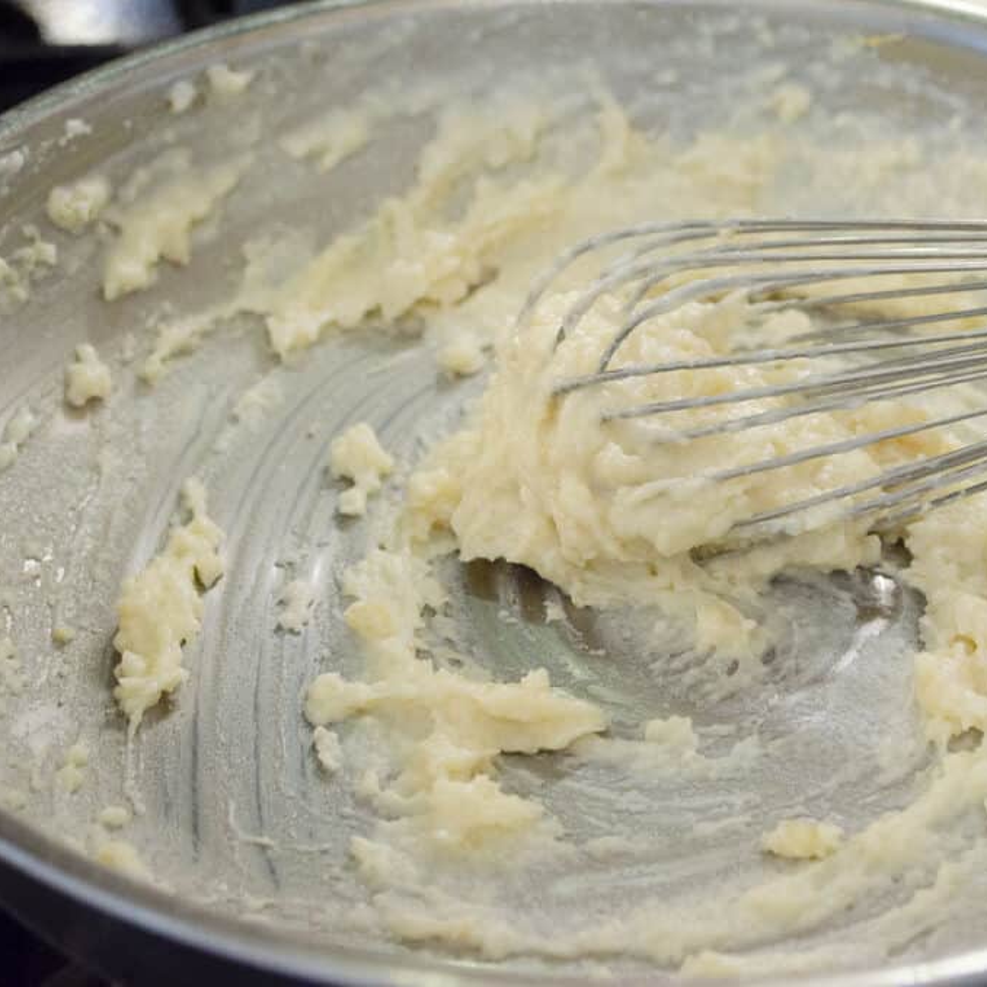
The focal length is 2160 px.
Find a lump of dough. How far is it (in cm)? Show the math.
Position in the image: (165, 609)
Endpoints: (131, 728), (204, 486)
Apparent span = sqrt((204 - 131)**2 + (728 - 486)**2) = 253 px
Actual span ~ 4.2 cm
Distance from the camera = focal length * actual span / apparent span = 2160 * 4.2 / 253 = 35.9 cm
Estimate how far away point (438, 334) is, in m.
0.427
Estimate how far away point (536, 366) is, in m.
0.369
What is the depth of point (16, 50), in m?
0.428
